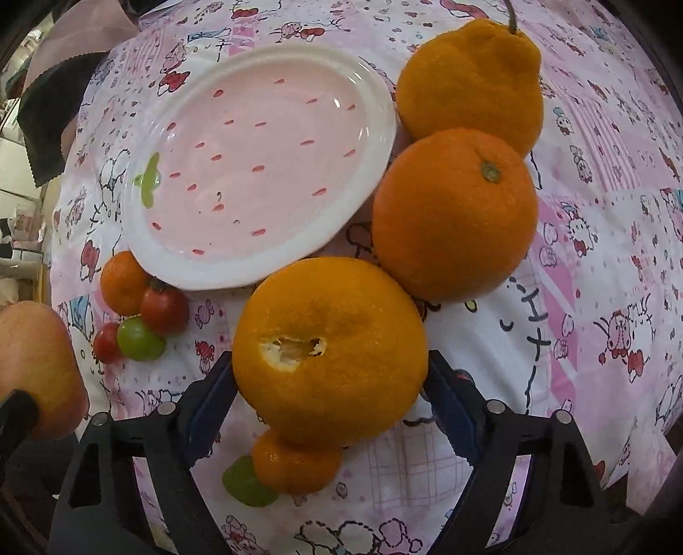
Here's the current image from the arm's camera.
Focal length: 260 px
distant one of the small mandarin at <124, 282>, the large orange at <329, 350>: the small mandarin
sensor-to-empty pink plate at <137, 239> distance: 0.139 meters
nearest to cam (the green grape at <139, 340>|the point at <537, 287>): the point at <537, 287>
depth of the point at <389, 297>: 0.090 meters
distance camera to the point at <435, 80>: 0.087 meters
